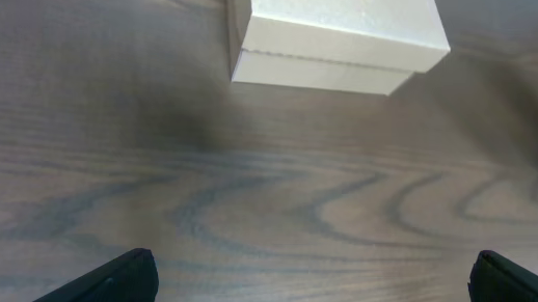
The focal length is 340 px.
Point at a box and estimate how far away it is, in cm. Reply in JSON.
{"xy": [334, 22], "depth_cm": 27.6}
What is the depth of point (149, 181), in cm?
27.7
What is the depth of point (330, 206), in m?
0.33
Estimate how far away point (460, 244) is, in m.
0.38
